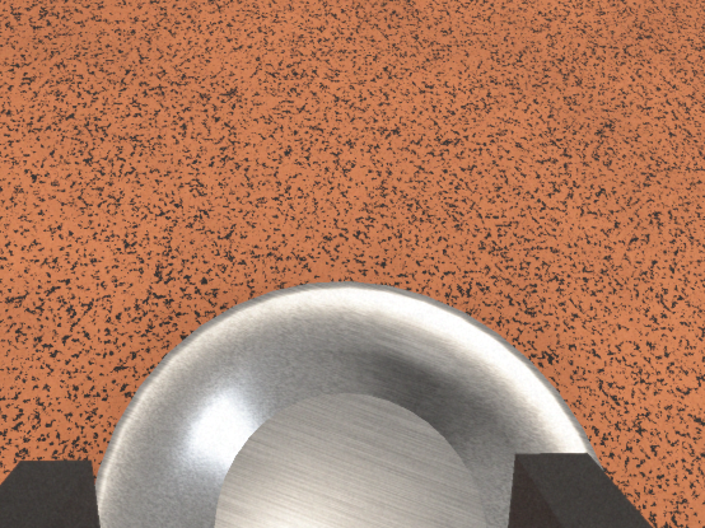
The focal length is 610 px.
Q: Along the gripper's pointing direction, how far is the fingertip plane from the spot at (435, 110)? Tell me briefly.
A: Looks like 19.0cm.
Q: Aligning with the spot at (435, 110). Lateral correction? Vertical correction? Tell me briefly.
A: 5.7cm to the right and 6.3cm up.
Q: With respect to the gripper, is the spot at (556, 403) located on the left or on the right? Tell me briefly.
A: Right.
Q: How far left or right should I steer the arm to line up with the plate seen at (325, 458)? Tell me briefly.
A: 0.7cm to the right or so.
